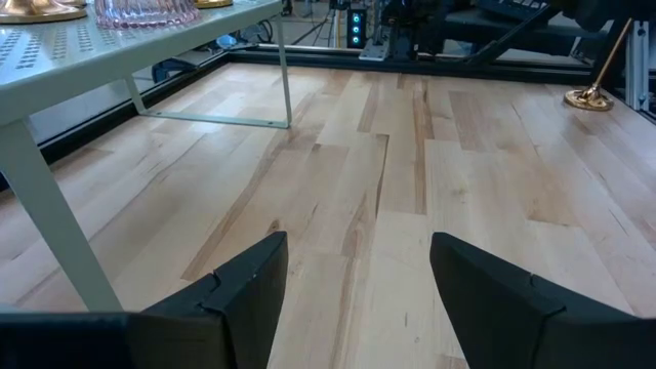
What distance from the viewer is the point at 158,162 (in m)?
0.37

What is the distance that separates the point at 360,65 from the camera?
66.3 centimetres

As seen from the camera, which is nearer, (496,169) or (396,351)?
(396,351)

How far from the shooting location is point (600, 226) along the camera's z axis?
0.951ft

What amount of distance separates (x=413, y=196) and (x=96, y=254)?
0.28 meters

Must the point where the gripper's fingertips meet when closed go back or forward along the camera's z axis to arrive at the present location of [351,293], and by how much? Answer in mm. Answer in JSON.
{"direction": "forward", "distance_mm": 123}

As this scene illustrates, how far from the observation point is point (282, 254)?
3.74 inches

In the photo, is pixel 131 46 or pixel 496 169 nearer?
pixel 131 46

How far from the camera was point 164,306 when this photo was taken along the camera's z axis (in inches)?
2.36

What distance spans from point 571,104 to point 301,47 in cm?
52.5

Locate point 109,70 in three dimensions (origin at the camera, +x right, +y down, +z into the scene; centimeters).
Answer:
(-10.5, -5.6, 15.6)

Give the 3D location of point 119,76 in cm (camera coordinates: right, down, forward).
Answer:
(-10.4, -5.5, 16.2)

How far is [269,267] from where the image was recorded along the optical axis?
0.08 m

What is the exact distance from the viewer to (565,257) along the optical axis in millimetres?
259

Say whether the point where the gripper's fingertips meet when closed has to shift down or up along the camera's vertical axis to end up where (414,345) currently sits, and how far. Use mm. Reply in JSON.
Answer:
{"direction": "down", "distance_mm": 77}

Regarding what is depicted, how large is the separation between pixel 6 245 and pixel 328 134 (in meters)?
0.33

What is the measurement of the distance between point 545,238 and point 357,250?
161 mm

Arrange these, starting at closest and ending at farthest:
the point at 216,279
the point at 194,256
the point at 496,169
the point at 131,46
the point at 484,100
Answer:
the point at 216,279 < the point at 131,46 < the point at 194,256 < the point at 496,169 < the point at 484,100

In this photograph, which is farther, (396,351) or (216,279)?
(396,351)

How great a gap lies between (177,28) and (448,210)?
259 millimetres

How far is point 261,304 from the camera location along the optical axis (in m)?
0.08

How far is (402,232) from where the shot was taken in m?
0.28

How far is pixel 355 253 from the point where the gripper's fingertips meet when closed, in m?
0.16

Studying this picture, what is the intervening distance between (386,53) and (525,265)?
0.53 m

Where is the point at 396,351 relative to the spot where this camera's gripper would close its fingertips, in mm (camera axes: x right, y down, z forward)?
(29, 79, 89)

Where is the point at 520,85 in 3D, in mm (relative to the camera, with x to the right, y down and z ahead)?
(344, -186, 599)

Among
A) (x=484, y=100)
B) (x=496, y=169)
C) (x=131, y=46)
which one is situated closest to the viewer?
(x=131, y=46)
